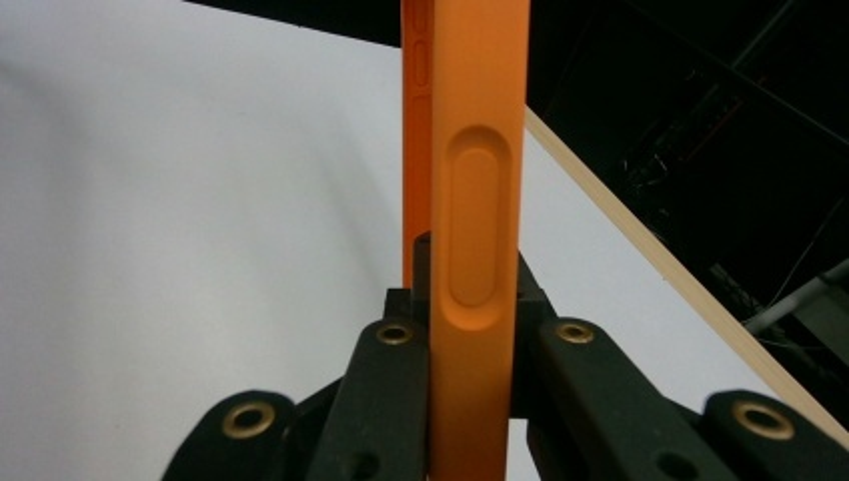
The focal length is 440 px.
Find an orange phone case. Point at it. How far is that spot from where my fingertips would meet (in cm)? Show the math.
Where the fingertips would meet: at (457, 273), depth: about 11.2 cm
Orange phone case: at (479, 25), depth: about 5.8 cm
Forward = object depth - fingertip depth = 5.8 - 11.2 = -5.4 cm
Right of the fingertips: about -0.1 cm
Down from the fingertips: about -3.7 cm
Straight-line distance = sqrt(forward^2 + right^2 + down^2) = sqrt((-5.4)^2 + (-0.1)^2 + (-3.7)^2) = 6.5 cm
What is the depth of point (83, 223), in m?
0.219
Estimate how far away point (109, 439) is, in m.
0.162
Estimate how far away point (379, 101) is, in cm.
43.5
